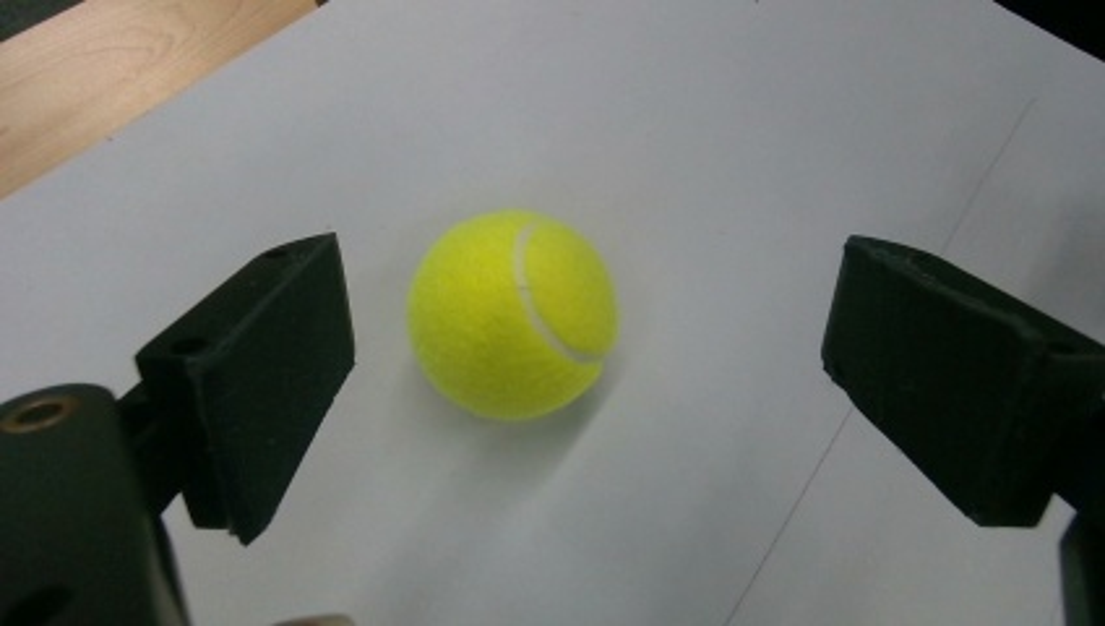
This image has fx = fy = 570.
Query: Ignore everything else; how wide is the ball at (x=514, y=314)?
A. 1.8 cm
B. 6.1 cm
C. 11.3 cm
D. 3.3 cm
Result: B
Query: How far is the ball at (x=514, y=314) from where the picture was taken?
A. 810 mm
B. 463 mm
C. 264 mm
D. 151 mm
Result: D
